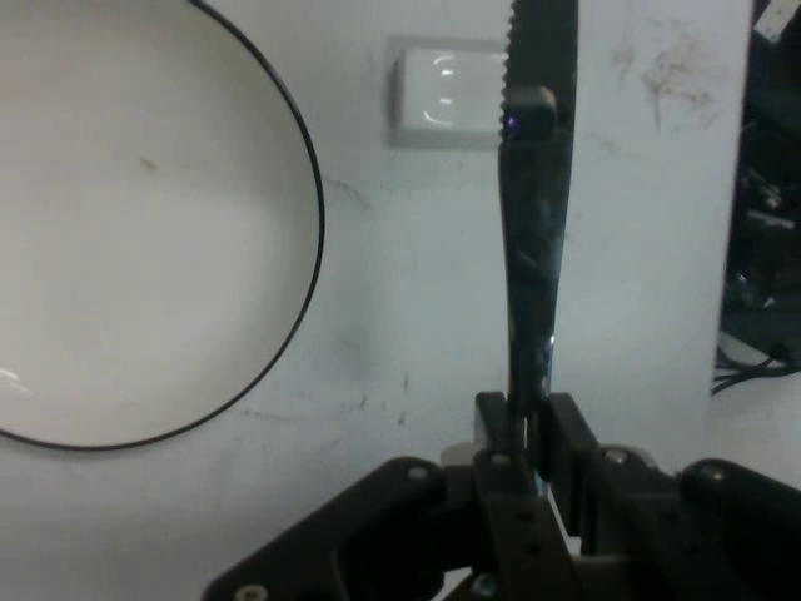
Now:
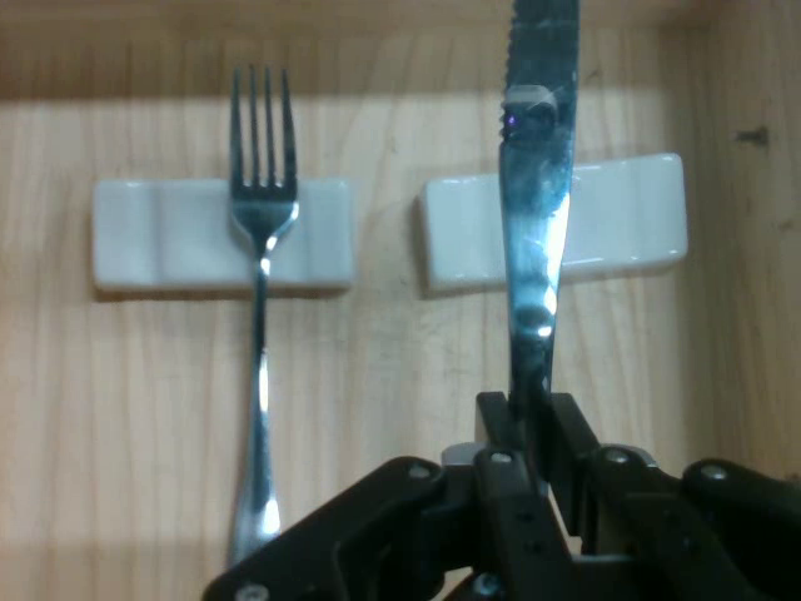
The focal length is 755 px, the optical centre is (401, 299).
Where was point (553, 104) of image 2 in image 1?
moved
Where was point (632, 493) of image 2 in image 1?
on the gripper
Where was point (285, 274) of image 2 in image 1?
out of view
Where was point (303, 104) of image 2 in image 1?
out of view
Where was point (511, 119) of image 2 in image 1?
moved
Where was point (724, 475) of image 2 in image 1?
on the gripper
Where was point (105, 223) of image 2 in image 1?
out of view
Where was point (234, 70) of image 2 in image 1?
out of view
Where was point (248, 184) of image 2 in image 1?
out of view
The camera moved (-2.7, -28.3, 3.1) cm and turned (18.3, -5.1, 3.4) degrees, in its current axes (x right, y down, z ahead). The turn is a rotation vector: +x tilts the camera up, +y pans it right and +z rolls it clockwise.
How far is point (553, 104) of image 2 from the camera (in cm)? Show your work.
Same point in image 1: it moved, so can't triangulate
Depth: about 16.4 cm
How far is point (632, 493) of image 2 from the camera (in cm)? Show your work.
Same point in image 1: it moves with the camera, so can't triangulate
Depth: about 12.1 cm
